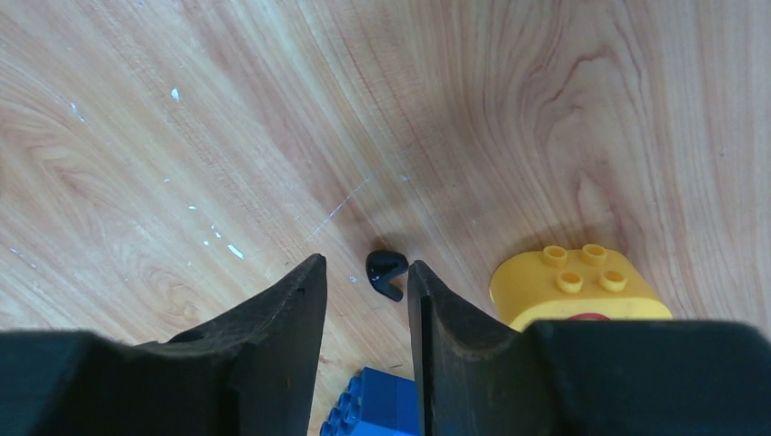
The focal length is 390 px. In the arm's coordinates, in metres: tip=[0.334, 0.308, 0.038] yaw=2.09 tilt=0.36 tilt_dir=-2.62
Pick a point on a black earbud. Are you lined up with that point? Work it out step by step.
Black earbud: pixel (386, 262)
Where the gripper would land: (368, 232)
Error right in the image: about 0.007 m
Error up in the image: about -0.011 m
Image right, in the arm's axes = (cos(yaw), sin(yaw)) = (cos(2.09), sin(2.09)) = (-0.496, 0.868)
Image up, in the arm's axes = (-sin(yaw), cos(yaw)) = (-0.868, -0.496)
Move = error right * image right + error up * image up = 0.007 * (-0.496, 0.868) + (-0.011) * (-0.868, -0.496) = (0.006, 0.012) m
Goal = tip + move = (0.334, 0.308) + (0.006, 0.012) = (0.340, 0.320) m
Distance to move = sqrt(0.006^2 + 0.012^2) = 0.013 m
Lined up (within 0.02 m)? 0.013 < 0.02, so yes
